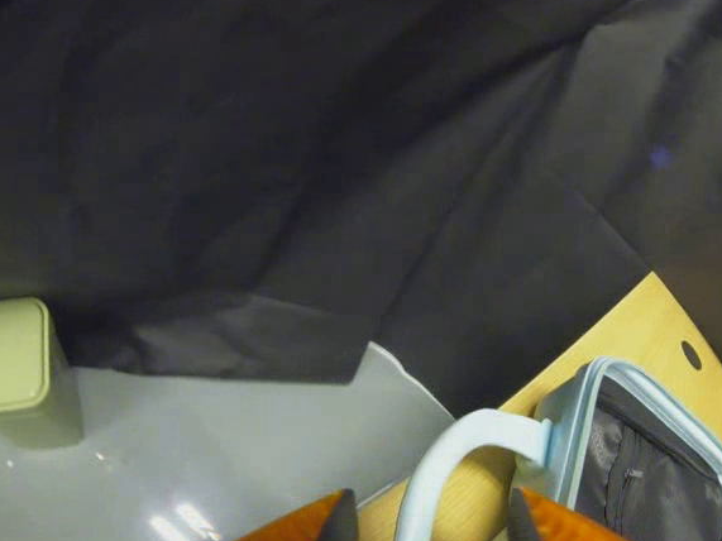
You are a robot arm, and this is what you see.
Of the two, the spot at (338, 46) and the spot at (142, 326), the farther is the spot at (142, 326).
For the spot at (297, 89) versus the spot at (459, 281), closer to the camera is the spot at (297, 89).
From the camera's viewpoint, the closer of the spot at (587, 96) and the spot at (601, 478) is the spot at (601, 478).
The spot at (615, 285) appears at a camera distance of 627 millimetres.
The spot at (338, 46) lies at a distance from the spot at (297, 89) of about 72 millimetres.
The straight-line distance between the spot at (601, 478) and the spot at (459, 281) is 683 millimetres.
